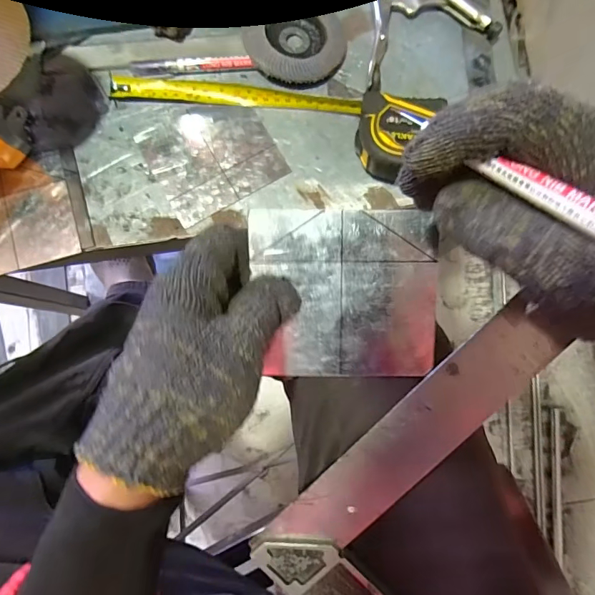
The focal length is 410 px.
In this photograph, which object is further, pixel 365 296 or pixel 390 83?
pixel 390 83

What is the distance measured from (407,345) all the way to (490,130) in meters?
0.13

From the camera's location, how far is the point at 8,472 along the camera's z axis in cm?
34.8

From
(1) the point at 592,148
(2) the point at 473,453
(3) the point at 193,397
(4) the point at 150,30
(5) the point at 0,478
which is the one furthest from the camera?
(4) the point at 150,30

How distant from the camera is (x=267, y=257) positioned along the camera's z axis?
242mm

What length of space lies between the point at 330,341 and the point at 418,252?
74 mm

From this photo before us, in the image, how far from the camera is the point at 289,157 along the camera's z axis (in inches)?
14.85

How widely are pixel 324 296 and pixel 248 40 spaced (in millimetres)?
269

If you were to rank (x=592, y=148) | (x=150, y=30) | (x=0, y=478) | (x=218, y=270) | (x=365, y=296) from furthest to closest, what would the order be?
(x=150, y=30) → (x=0, y=478) → (x=365, y=296) → (x=218, y=270) → (x=592, y=148)

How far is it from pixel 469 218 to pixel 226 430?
145mm

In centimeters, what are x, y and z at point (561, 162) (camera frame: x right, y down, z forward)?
(10.1, -5.2, 15.8)

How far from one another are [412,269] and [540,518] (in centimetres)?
86.4

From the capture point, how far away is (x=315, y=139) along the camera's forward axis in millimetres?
381

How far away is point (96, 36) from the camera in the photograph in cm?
38.9

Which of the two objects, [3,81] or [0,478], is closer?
[3,81]

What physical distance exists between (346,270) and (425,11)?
310mm

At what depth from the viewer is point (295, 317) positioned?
250mm

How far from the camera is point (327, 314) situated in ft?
0.82

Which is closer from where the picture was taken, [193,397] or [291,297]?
[193,397]

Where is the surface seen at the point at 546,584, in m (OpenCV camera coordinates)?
(0.182, 0.209, 0.301)

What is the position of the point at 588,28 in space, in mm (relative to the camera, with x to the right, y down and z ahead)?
(551, -508, 780)

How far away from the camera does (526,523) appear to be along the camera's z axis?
0.31m

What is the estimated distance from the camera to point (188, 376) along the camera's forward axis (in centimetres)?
18.7
